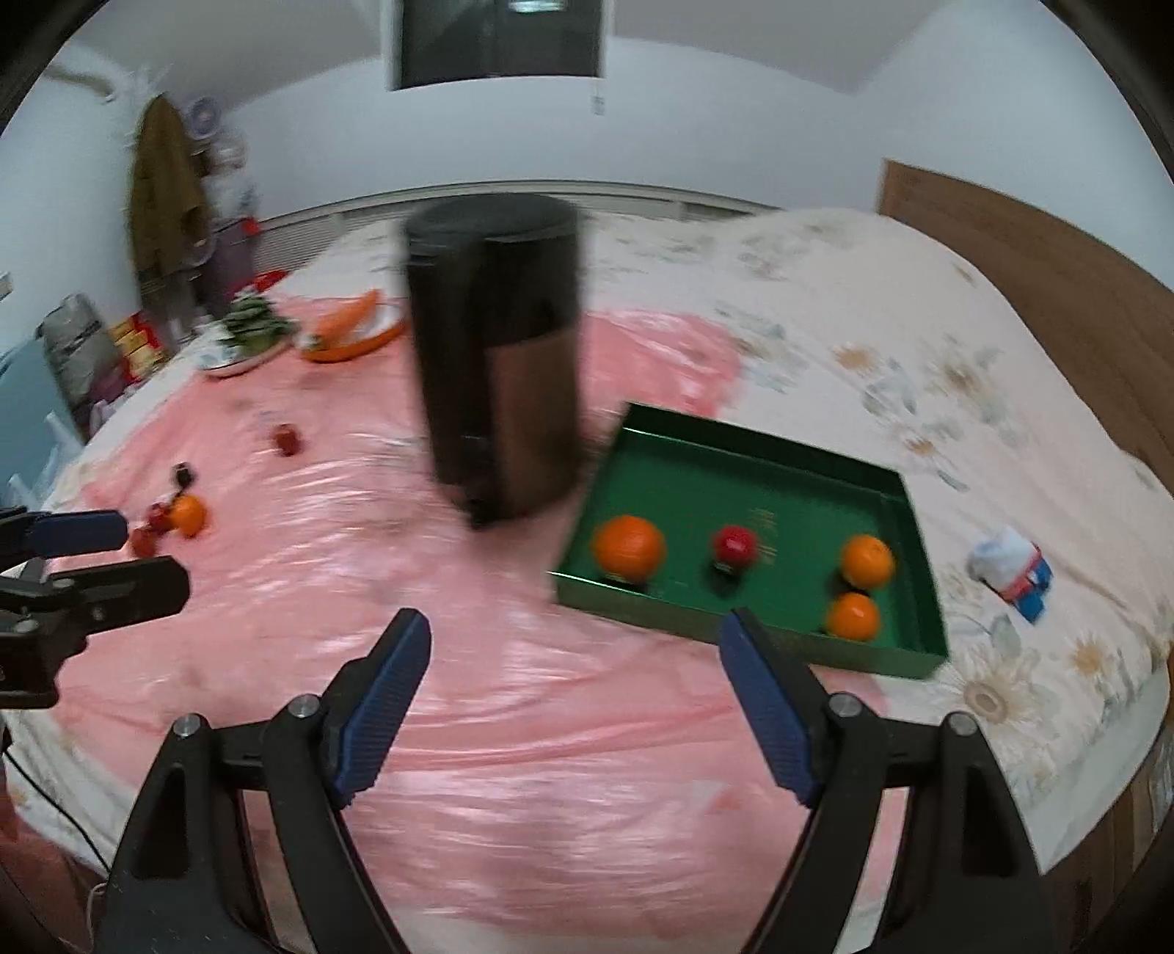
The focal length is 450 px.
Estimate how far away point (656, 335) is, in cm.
57.9
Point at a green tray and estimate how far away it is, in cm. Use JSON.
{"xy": [690, 475], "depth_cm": 40.0}
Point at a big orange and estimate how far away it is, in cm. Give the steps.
Position in the image: (629, 548)
Opposite edges: (604, 523), (654, 573)
Size in the image = √((654 - 604)² + (573 - 523)²) = 71 px
Actual size ≈ 4.7 cm
Distance from the camera = focal length · actual size / size in the image = 450 · 4.7 / 71 = 29.8 cm
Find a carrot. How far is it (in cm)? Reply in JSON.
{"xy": [348, 316], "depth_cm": 57.6}
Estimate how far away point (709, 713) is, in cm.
22.7
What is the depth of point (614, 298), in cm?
71.7
